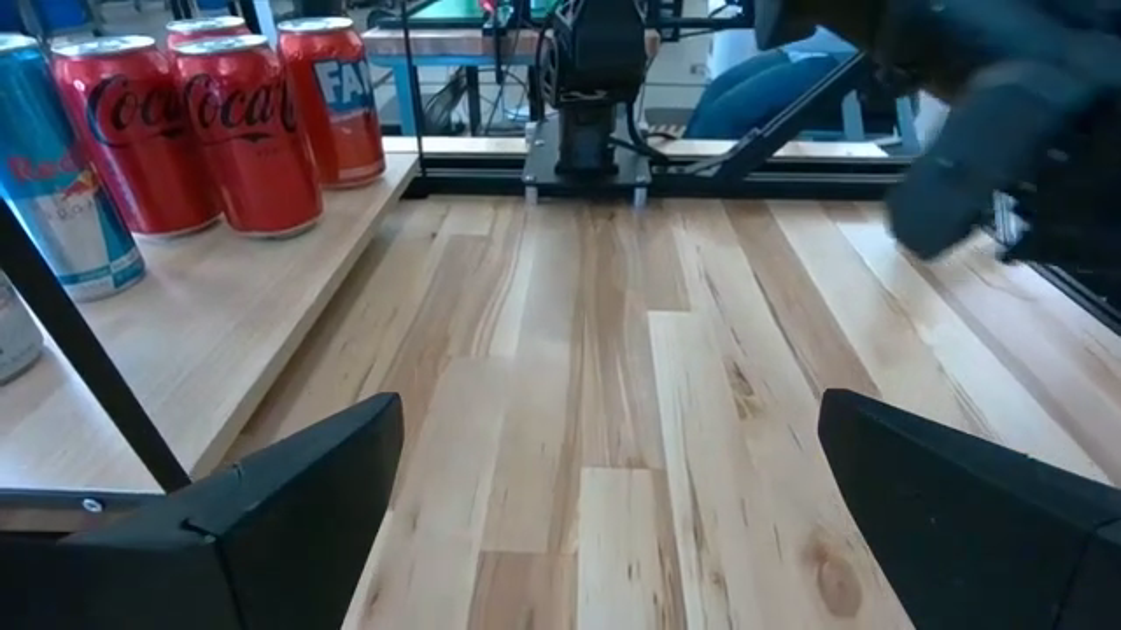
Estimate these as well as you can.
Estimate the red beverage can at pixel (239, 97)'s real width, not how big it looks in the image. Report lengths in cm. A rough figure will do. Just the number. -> 6
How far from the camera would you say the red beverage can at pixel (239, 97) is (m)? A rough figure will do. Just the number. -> 0.34
